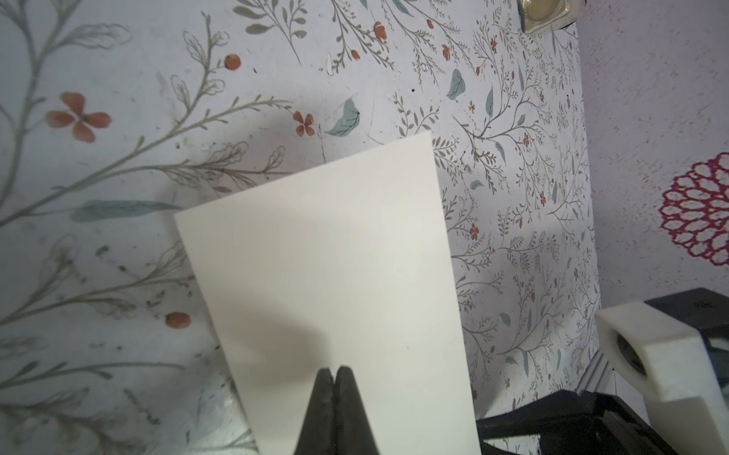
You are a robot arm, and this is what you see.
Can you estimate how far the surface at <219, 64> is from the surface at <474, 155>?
0.211 m
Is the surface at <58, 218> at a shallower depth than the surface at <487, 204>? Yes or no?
Yes
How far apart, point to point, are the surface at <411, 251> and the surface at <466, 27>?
0.235 m
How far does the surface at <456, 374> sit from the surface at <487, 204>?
0.165 m
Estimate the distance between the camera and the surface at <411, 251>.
0.112 m
